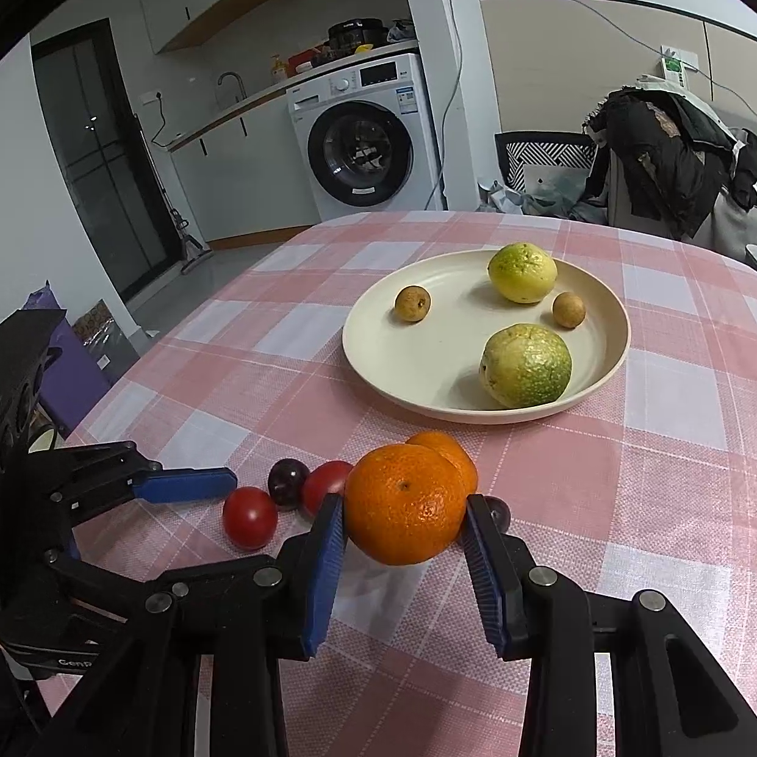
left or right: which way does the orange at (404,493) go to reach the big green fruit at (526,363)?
right
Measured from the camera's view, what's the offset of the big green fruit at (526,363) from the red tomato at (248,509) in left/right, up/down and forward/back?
0.133 m to the right; 0.070 m up; 0.008 m forward
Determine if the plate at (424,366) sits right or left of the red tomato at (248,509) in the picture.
right
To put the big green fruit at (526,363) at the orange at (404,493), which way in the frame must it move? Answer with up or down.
down
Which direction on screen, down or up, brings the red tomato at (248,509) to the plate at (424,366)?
up
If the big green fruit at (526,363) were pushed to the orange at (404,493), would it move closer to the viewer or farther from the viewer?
closer
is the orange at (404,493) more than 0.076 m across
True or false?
false
